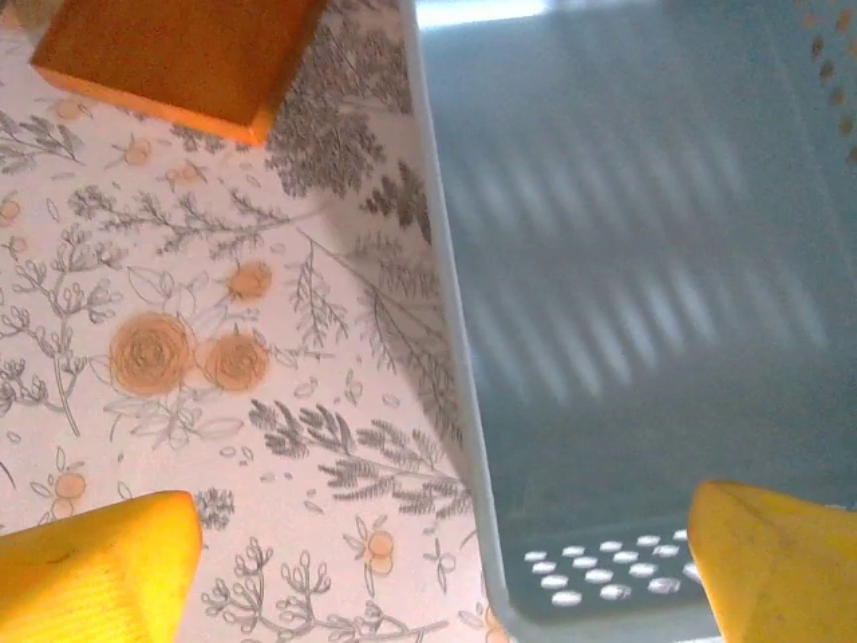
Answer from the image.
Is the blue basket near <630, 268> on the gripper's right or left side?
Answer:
Right
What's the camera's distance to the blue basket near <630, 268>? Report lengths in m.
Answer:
0.247 meters
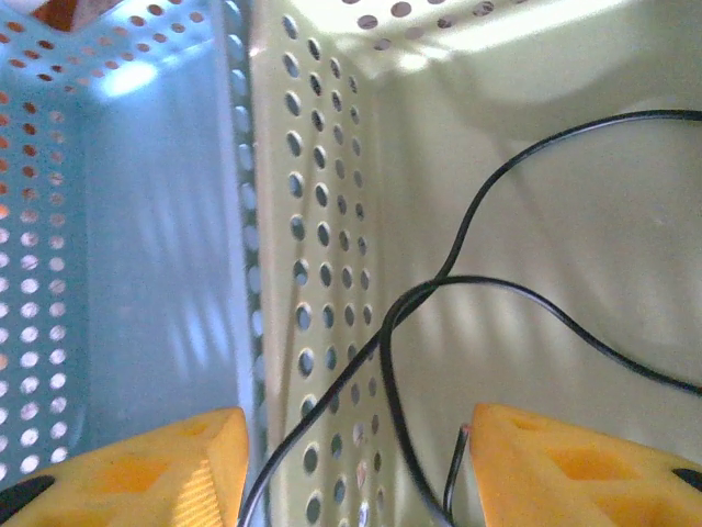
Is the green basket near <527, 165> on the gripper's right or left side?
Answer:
Right
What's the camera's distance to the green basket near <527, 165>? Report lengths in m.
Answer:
0.177 meters
